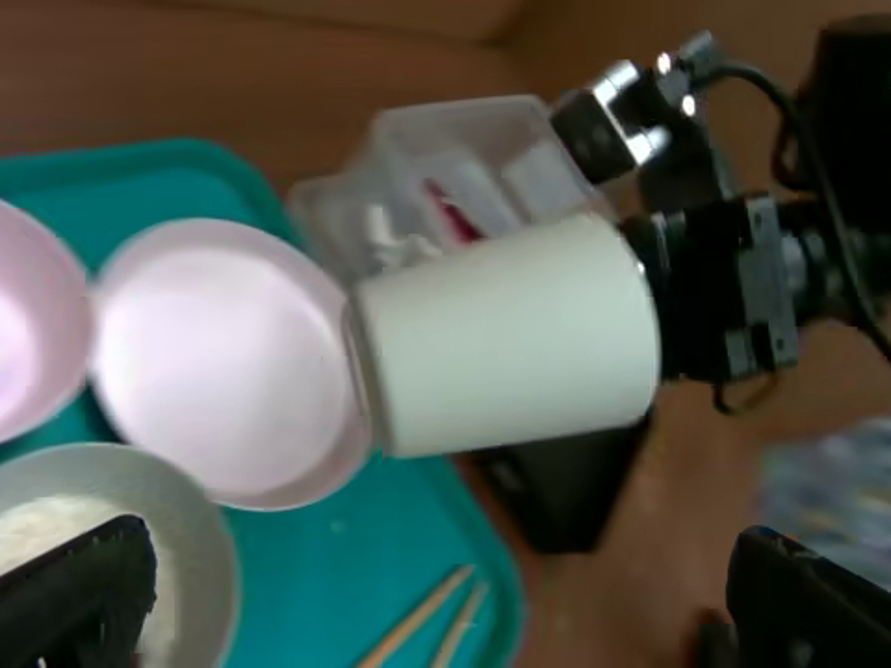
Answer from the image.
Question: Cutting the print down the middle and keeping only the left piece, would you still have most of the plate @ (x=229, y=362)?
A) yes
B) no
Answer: A) yes

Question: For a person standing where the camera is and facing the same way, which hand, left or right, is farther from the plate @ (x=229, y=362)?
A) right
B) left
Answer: A) right

